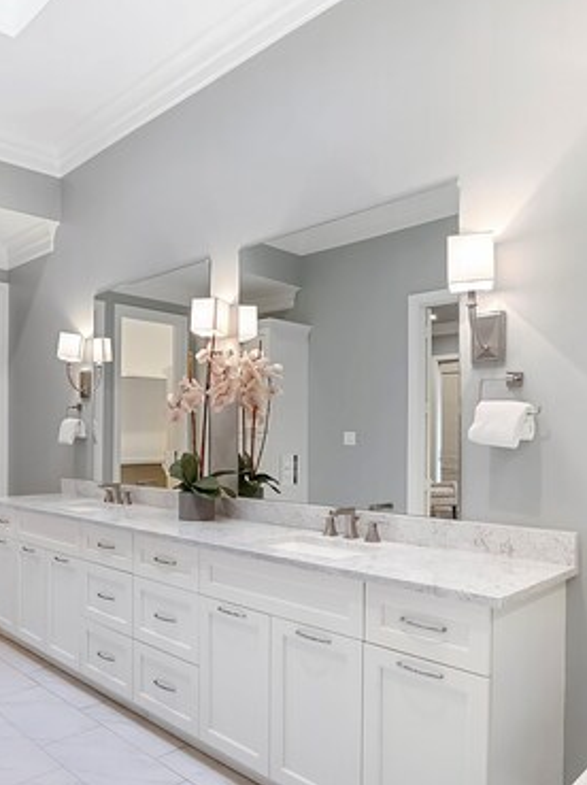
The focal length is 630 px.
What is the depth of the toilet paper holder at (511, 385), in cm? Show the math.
Opposite edges: (476, 395), (541, 408)
Real size ≈ 22.4 cm
Apparent size = √((541 − 476)² + (408 − 395)²) = 66 px
Distance = focal length × real size ÷ apparent size = 630 × 22.4 ÷ 66 = 213.8 cm
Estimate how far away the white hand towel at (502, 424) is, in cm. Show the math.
Opposite edges: (468, 427), (536, 427)
Real size ≈ 22.0 cm
Apparent size = 536 − 468 = 68 px
Distance = focal length × real size ÷ apparent size = 630 × 22.0 ÷ 68 = 203.8 cm
